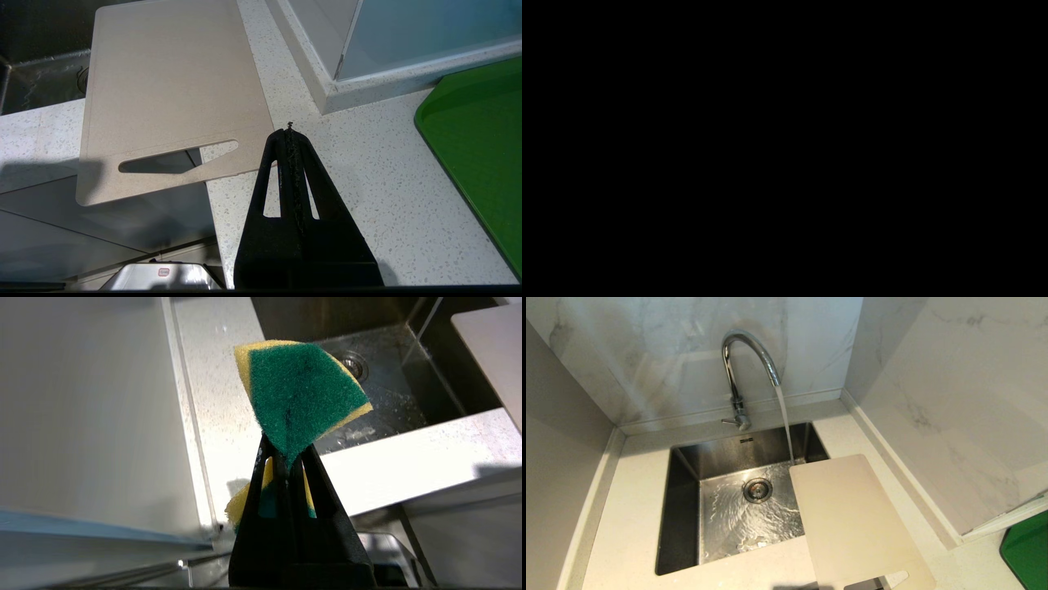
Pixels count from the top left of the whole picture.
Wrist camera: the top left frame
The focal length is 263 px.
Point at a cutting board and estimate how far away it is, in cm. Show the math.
Location: (171, 93)
Opposite edges: (84, 109), (257, 72)
Size in pixels = √((257 - 84)² + (109 - 72)²) = 177 px
Physical size ≈ 24.2 cm
Distance = focal length × physical size / size in pixels = 263 × 24.2 / 177 = 36.0 cm
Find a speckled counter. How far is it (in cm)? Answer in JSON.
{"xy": [367, 170], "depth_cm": 30.2}
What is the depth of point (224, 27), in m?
0.426
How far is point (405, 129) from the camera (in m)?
0.328
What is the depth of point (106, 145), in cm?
32.7
